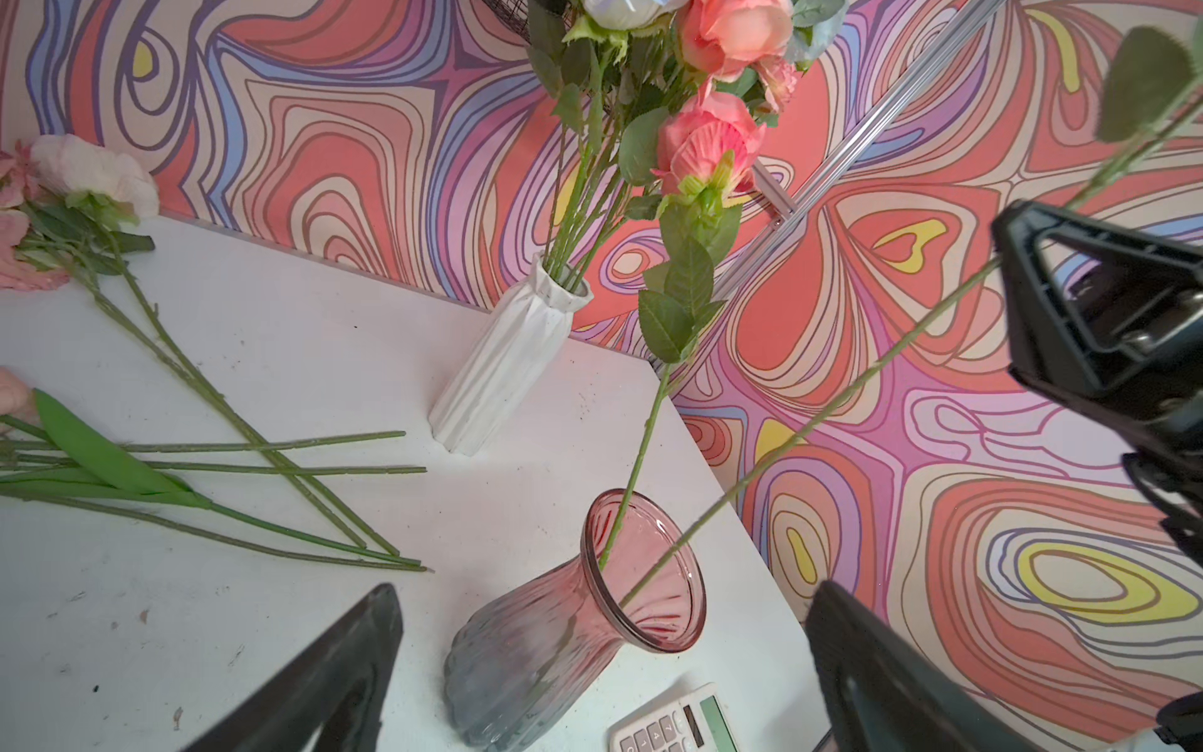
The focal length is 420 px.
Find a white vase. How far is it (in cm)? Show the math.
Position in the image: (528, 333)
Endpoints: (478, 341), (537, 378)
Apparent span = √((537 - 478)² + (378 - 341)²) = 70 px
Physical span ≈ 7.1 cm
Depth = focal length · physical span / apparent span = 420 · 7.1 / 70 = 42.6 cm
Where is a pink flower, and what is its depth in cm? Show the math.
Position in the image: (733, 32)
Endpoints: (681, 40), (789, 40)
Apparent span = 789 - 681 = 108 px
Physical span ≈ 6.6 cm
Depth = focal length · physical span / apparent span = 420 · 6.6 / 108 = 25.7 cm
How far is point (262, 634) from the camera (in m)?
0.298
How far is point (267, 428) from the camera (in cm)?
38.8
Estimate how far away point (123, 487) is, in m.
0.289
